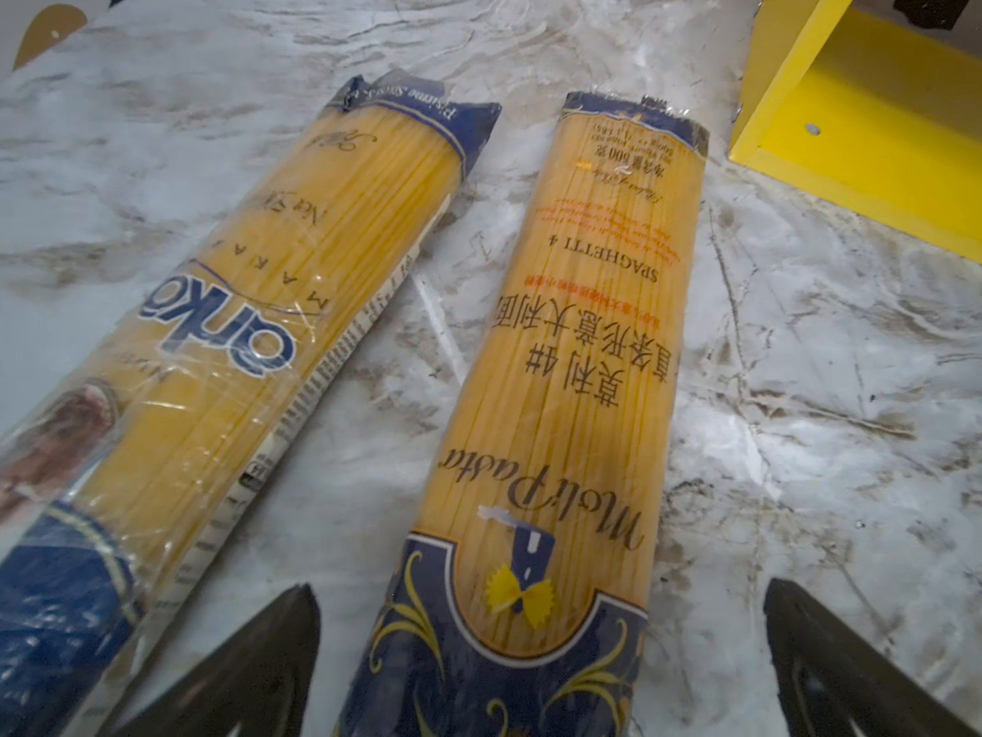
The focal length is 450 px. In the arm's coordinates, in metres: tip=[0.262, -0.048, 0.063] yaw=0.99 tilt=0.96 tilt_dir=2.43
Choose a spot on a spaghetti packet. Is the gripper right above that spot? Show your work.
Spaghetti packet: at (502, 647)
Going straight down, the gripper lands at: (522, 617)
Gap right in the picture: about -0.006 m
Gap up in the picture: about -0.006 m
Picture right, in the arm's axes = (cos(yaw), sin(yaw)) = (cos(0.99), sin(0.99)) = (0.549, 0.836)
Picture up, in the arm's axes = (-sin(yaw), cos(yaw)) = (-0.836, 0.549)
Move = gap right * picture right + gap up * picture up = -0.006 * (0.549, 0.836) + (-0.006) * (-0.836, 0.549) = (0.002, -0.008) m
Goal = tip + move = (0.262, -0.048) + (0.002, -0.008) = (0.264, -0.056) m
Length of the move = sqrt(0.002^2 + (-0.008)^2) = 0.008 m
Lined up (within 0.02 m)? 0.008 < 0.02, so yes
